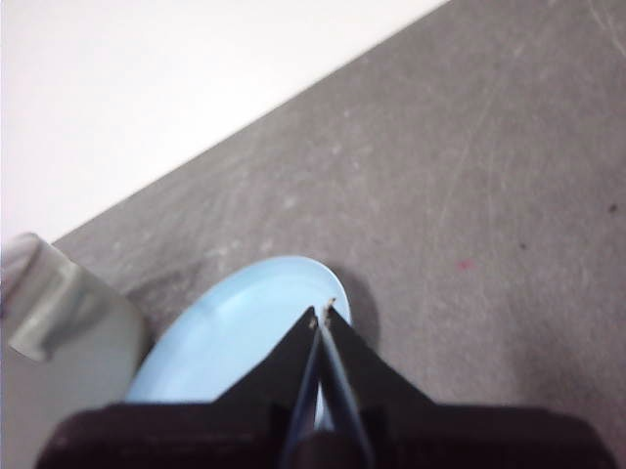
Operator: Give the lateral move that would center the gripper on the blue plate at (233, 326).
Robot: 7.4 cm to the left.
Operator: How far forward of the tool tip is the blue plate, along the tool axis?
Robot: 20.8 cm.
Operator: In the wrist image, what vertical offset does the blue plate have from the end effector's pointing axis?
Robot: 13.9 cm down.
